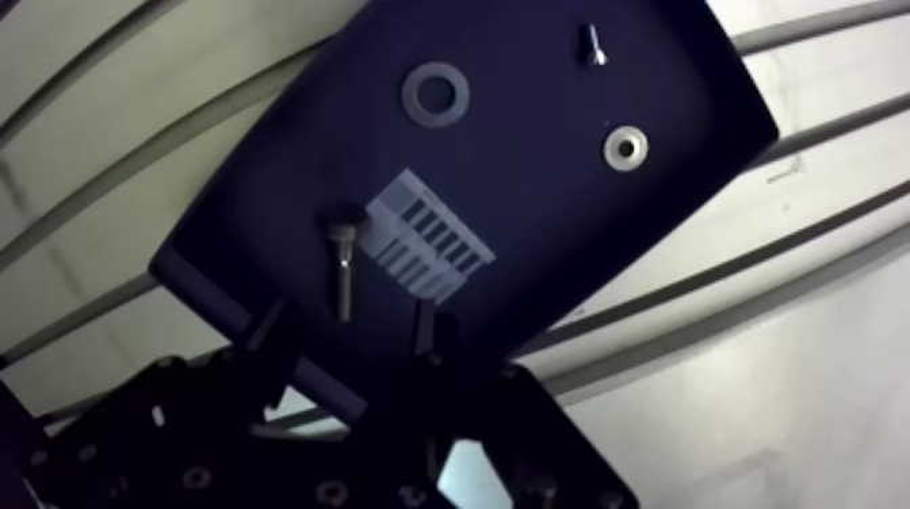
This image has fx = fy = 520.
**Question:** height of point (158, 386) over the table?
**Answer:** Its height is 0.094 m.

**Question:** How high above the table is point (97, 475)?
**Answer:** It's 0.126 m up.

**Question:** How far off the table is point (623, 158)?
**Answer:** It's 0.000 m up.

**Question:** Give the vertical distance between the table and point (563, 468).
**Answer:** Its height is 0.118 m.

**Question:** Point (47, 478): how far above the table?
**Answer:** Its height is 0.132 m.

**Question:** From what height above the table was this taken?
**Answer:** It's 0.183 m up.

